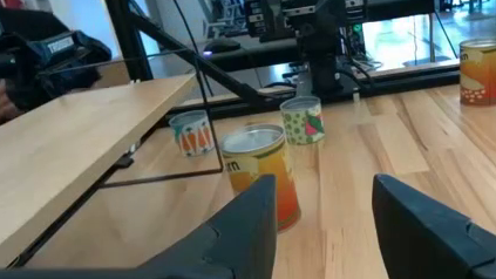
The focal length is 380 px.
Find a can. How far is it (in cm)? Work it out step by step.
Pixel: (482, 50)
Edges: (482, 39), (482, 104)
Span in the image = 104 − 39 = 65 px
True span ≈ 10.4 cm
Depth = focal length × true span ÷ span in the image = 380 × 10.4 ÷ 65 = 60.8 cm
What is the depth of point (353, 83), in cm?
76.7
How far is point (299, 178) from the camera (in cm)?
50.0
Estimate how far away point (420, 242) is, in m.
0.076
